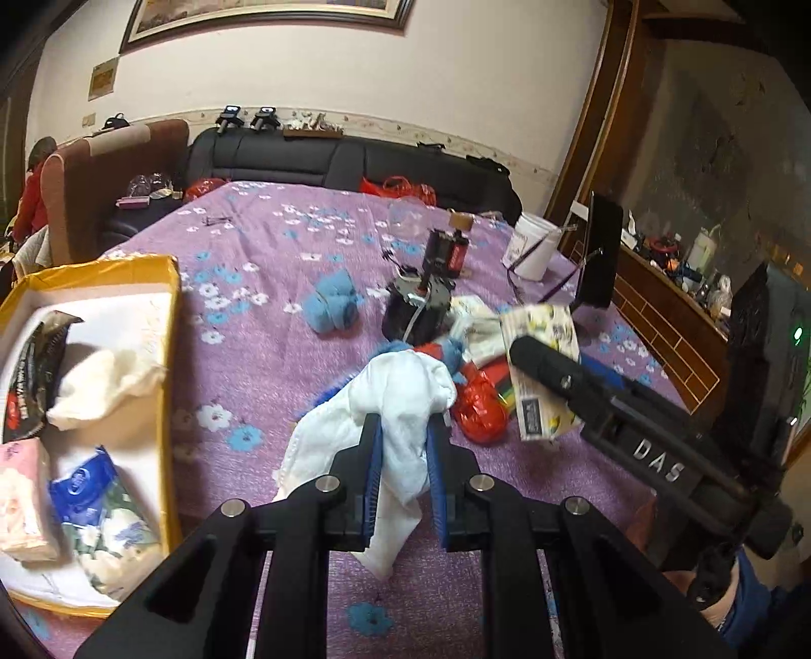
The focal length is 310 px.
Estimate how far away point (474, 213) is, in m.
1.530
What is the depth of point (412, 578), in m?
0.137
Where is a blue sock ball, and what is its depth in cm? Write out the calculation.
Location: (332, 304)
Edge pixels: (303, 316), (356, 293)
Size in pixels = √((356 - 303)² + (316 - 293)²) = 58 px
Real size ≈ 5.4 cm
Depth = focal length × real size / size in pixels = 310 × 5.4 / 58 = 28.9 cm
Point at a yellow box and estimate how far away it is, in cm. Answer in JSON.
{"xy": [164, 431], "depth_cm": 12.9}
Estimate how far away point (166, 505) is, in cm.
9.7
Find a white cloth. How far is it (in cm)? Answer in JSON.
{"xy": [401, 401], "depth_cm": 11.1}
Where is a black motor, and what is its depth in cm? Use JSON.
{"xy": [416, 315], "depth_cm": 26.7}
